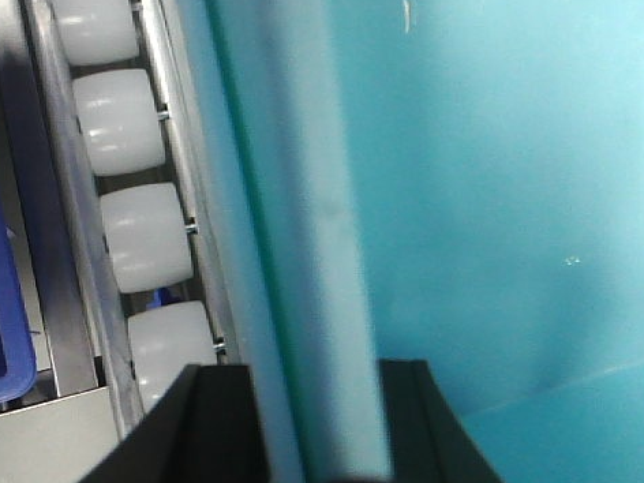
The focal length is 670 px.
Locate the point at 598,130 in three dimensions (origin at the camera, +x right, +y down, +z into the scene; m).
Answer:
(0.087, -0.035, 0.216)

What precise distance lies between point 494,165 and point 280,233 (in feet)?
0.525

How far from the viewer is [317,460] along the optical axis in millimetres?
75

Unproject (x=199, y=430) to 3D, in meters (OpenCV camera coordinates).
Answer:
(-0.016, 0.025, 0.091)

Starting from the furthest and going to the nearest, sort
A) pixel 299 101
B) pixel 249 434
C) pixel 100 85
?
pixel 100 85, pixel 249 434, pixel 299 101

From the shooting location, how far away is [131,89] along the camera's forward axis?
21.9cm

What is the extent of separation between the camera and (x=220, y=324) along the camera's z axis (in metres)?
0.225

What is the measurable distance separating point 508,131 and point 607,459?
0.340 ft

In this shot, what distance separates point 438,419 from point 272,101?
0.048 m

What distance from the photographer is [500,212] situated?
0.217 m

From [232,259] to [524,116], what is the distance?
0.526 feet

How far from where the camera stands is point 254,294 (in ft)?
0.242

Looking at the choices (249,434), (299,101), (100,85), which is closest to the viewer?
(299,101)

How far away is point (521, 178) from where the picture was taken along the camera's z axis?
8.51 inches

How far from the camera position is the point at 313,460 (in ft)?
0.248

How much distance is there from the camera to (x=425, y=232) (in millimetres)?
219

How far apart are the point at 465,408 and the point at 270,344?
0.169 meters

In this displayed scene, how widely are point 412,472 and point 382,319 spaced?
0.469 feet

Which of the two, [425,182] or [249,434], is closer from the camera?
[249,434]

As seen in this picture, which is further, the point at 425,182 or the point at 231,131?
the point at 425,182

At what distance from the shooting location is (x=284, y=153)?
65 mm

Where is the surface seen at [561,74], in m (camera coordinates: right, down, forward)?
(0.075, -0.052, 0.213)

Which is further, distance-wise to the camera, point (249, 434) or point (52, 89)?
point (52, 89)
